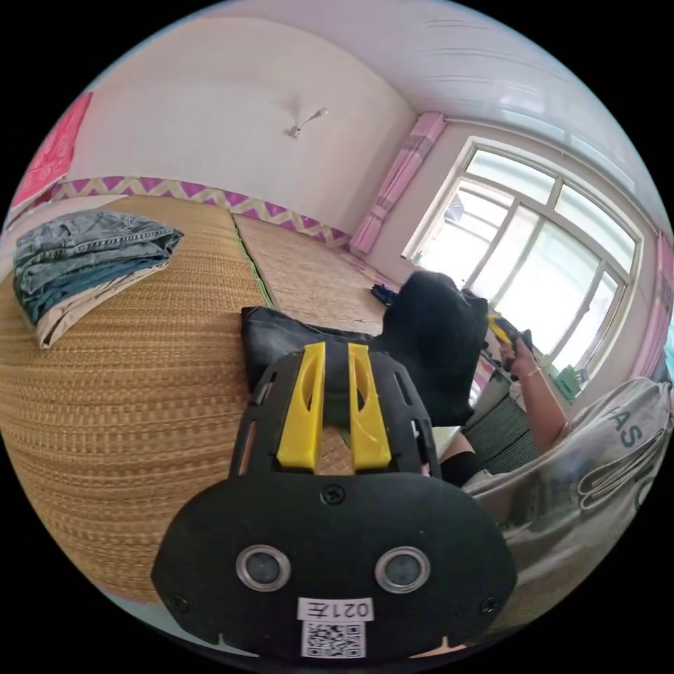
Say whether point [321, 214] sits closer to the lens than point [293, 246] does. Reply YES or NO.
NO
In this picture, how far from the camera is point [446, 213]?
Looks like 6.7 feet.
Is it point [182, 288] or point [412, 241] that's closer to the camera?
point [182, 288]
How far does point [321, 214] sit from point [446, 213]?
It comes to 5.5 feet.
What distance is point [423, 178] from the camera at?
Estimated at 6.4 feet.
From this vantage point, how far off is point [391, 225]?
Point [391, 225] sits about 7.7 feet away.
Give me the direct distance from point [423, 178] to point [391, 225].
~2.7 feet
